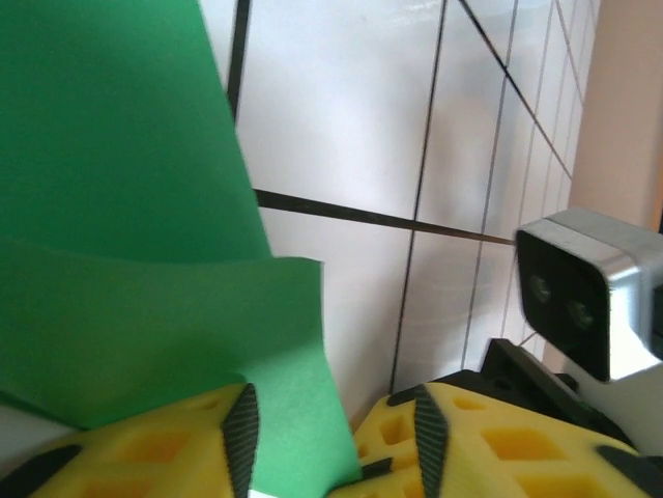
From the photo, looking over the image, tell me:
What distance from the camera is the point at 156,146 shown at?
0.072 meters

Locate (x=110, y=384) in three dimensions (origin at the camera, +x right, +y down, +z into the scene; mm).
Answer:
(-37, 23, 69)

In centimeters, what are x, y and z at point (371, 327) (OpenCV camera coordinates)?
(1.5, 2.8, 15.1)

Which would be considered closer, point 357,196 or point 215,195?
point 215,195

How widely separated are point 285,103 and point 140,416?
2.95 inches

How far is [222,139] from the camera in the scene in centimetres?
8.2

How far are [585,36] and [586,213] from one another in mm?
490

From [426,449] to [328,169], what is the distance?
7.5cm

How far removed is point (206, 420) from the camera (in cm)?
7.2

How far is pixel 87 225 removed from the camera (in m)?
0.064

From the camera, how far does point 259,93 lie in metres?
0.093

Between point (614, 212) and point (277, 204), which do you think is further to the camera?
point (614, 212)

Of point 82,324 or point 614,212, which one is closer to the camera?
point 82,324

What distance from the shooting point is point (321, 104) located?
111mm

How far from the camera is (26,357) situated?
0.197ft

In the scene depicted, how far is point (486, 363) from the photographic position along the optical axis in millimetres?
178

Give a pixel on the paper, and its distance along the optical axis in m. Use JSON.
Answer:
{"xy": [114, 208], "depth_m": 0.068}

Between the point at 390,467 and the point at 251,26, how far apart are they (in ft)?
0.419
